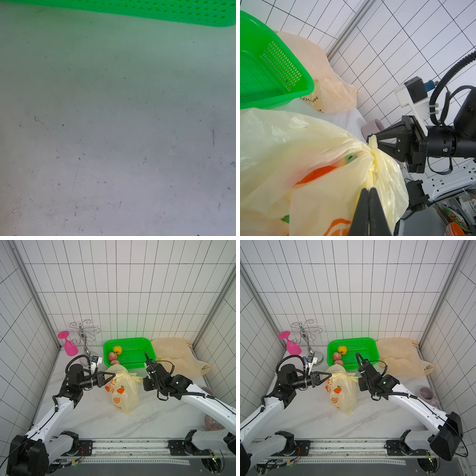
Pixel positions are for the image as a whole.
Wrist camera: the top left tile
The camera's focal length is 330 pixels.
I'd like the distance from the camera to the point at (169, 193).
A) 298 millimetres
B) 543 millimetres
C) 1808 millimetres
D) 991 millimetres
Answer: A
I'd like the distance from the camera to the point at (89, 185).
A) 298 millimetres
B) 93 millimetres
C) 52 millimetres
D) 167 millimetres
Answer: A
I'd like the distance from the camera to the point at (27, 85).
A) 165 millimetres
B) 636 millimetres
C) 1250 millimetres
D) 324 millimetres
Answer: D
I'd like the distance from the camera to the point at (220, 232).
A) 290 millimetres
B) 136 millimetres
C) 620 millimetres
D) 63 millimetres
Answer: A
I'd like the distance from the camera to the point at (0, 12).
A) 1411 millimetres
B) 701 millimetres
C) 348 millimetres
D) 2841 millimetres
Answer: C
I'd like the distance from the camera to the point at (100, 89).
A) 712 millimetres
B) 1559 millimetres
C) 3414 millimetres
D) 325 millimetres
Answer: D
